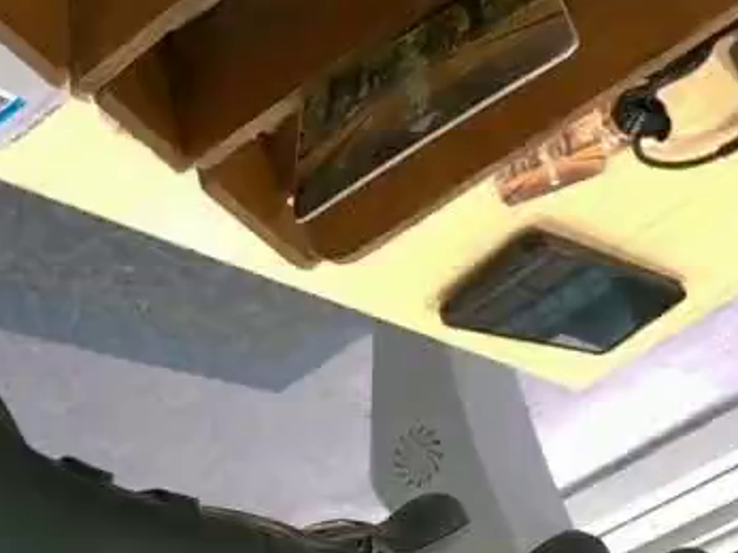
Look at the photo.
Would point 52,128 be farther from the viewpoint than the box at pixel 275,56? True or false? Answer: True
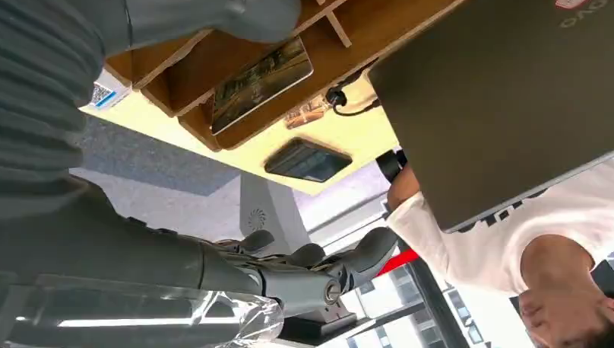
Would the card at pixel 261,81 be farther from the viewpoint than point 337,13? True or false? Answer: False
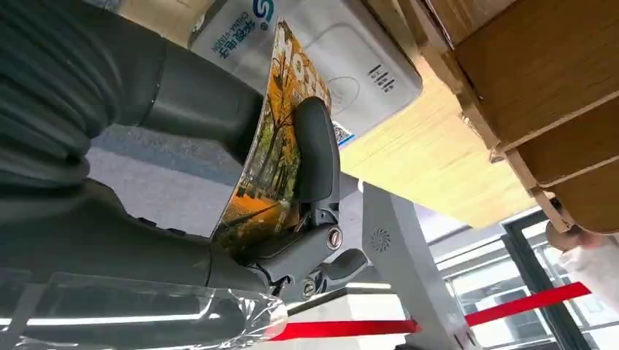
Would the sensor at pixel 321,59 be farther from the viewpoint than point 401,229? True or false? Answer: False
